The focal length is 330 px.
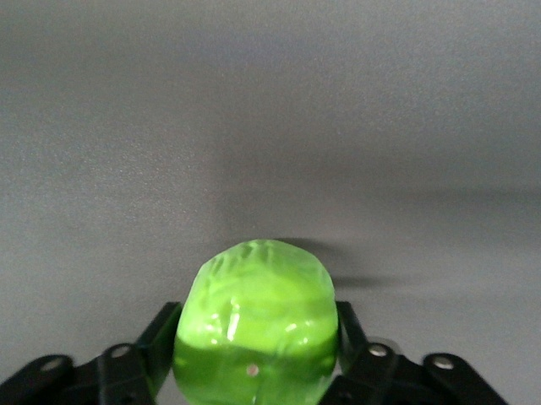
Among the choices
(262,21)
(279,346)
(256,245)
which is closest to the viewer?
(279,346)

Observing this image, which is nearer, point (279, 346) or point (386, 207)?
point (279, 346)

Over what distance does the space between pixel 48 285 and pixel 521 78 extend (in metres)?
0.269

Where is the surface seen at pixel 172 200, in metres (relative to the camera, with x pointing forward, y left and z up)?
(0.171, 0.053, 0.002)

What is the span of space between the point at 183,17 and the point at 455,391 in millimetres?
187

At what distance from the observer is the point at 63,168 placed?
17.1 centimetres

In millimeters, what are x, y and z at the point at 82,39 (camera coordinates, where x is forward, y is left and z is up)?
(164, 96, 83)

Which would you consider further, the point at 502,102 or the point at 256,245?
the point at 502,102

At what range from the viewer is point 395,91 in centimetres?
16.2

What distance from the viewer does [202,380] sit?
0.380 feet

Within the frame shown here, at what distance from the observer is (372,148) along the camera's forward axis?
165 mm

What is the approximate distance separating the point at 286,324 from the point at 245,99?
0.109 metres

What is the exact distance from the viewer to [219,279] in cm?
12.4

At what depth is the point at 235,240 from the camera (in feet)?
0.563

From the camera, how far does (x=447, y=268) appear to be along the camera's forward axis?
17.1 centimetres

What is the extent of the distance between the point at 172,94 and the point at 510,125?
17.1cm

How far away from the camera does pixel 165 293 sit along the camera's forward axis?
0.577ft

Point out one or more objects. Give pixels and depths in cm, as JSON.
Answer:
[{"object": "apple", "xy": [258, 295], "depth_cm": 11.8}]
